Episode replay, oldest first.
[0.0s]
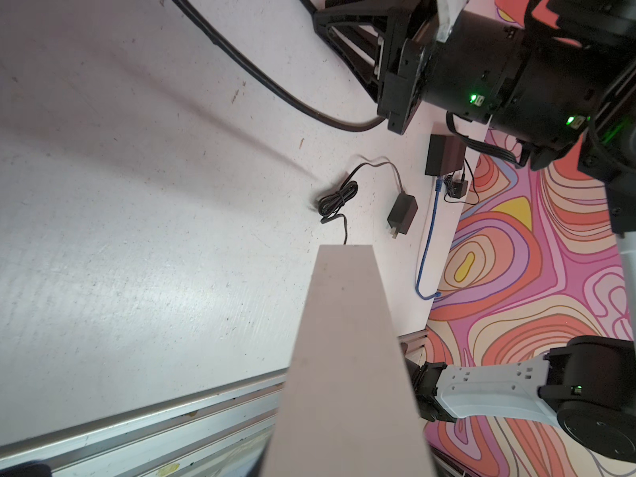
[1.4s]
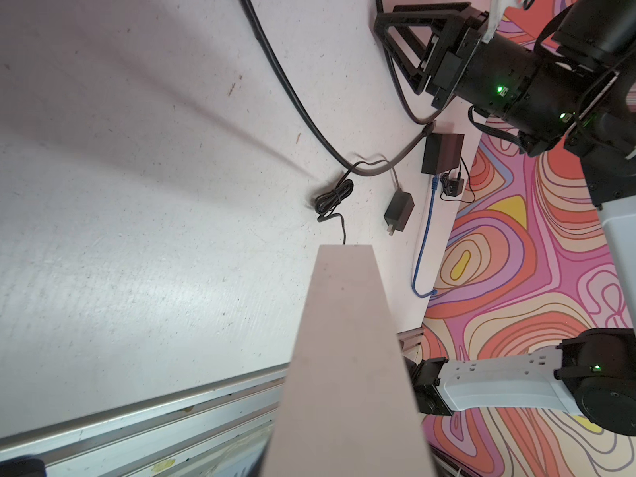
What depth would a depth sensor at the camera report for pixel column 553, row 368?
Roughly 31.4 cm.
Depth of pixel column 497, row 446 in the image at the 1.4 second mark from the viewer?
65.4 cm or so.
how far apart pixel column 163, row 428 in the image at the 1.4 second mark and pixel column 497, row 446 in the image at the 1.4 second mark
About 81.4 cm, straight-line.
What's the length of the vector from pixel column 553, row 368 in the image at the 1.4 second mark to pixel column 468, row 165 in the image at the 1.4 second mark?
Estimated: 54.5 cm.
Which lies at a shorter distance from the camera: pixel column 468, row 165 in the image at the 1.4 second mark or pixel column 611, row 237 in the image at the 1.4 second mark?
That would be pixel column 611, row 237 in the image at the 1.4 second mark.
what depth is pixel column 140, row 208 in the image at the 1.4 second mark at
Its depth is about 17.1 cm.
